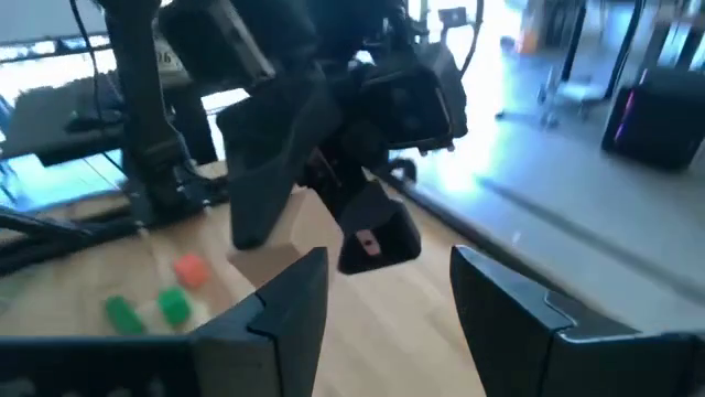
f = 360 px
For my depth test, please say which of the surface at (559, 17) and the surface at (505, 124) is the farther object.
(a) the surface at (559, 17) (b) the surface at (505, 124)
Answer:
a
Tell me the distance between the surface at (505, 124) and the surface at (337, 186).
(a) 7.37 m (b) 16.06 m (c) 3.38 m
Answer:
c
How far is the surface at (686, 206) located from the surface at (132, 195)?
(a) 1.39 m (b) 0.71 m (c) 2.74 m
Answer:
c
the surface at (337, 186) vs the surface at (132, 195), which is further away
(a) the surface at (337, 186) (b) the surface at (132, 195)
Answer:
b
